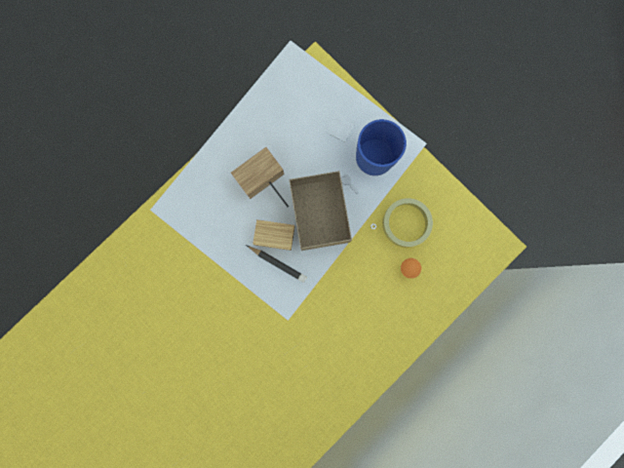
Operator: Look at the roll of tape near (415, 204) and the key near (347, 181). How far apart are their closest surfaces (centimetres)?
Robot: ~6.4 centimetres
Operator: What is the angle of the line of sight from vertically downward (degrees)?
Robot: ~5°
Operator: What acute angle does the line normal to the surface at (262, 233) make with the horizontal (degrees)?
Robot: ~90°
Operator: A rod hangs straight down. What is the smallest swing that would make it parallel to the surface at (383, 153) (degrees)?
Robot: ~90°
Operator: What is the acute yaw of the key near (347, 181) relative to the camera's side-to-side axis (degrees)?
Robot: ~50°
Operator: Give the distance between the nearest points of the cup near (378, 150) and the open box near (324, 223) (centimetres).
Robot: ~4.3 centimetres
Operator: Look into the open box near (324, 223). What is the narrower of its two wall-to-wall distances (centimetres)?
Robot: ~9.3 centimetres
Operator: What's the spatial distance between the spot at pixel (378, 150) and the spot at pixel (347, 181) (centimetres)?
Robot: ~8.9 centimetres
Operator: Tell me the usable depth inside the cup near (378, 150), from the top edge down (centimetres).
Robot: ~9.7 centimetres
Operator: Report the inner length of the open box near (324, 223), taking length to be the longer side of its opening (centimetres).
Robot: ~12.9 centimetres
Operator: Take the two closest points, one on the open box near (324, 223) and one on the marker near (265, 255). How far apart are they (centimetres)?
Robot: ~3.8 centimetres
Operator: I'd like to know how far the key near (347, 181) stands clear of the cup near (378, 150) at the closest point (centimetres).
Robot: ~2.7 centimetres
